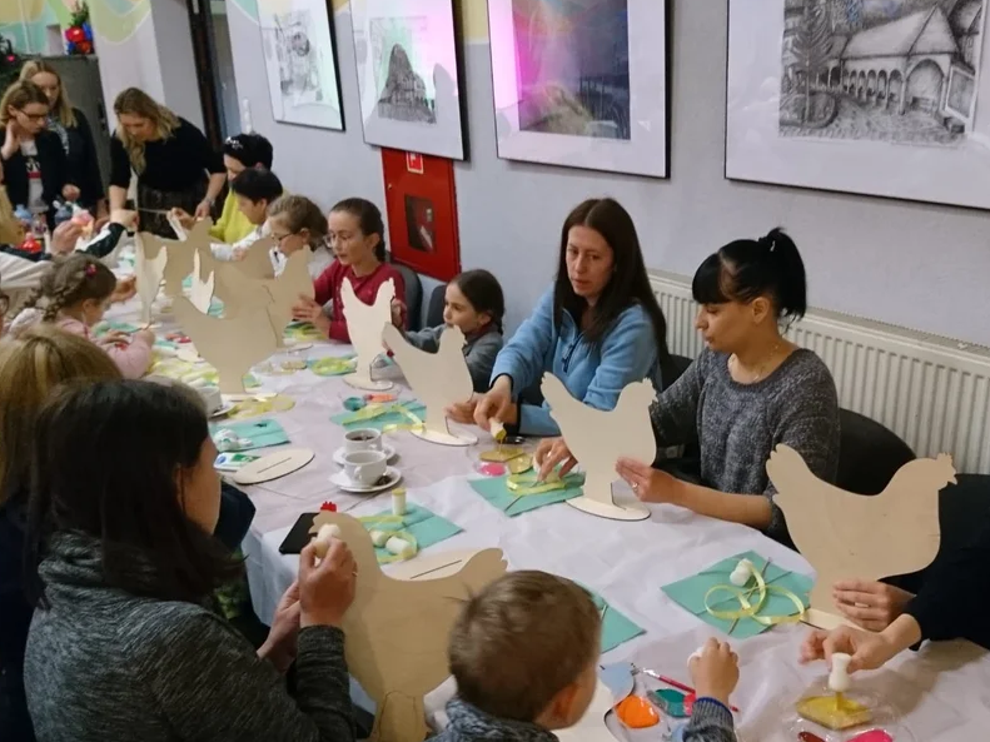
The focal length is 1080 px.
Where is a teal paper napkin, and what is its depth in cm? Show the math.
Pixel: (729, 602)
Opposite edges: (667, 596), (811, 589)
Apparent size = √((811 - 667)² + (596 - 589)²) = 144 px
Physical size ≈ 23.3 cm
Depth = focal length × physical size / apparent size = 1080 × 23.3 / 144 = 174.8 cm
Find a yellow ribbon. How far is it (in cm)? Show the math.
Pixel: (752, 602)
Opposite edges: (704, 601), (806, 604)
Apparent size = √((806 - 704)² + (604 - 601)²) = 102 px
Physical size ≈ 16.3 cm
Depth = focal length × physical size / apparent size = 1080 × 16.3 / 102 = 172.6 cm
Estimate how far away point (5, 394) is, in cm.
158.1
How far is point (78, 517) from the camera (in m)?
1.382
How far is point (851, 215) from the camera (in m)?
2.883
